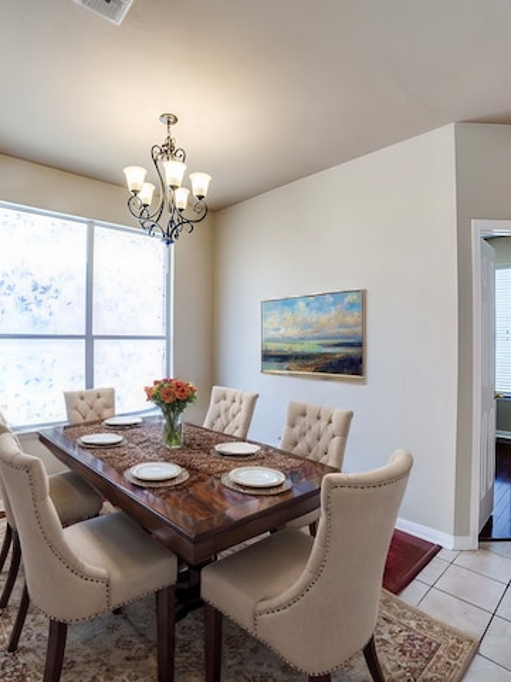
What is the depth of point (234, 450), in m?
2.238
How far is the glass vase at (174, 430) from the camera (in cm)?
231.6
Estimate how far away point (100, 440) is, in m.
2.319
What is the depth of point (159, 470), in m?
1.831
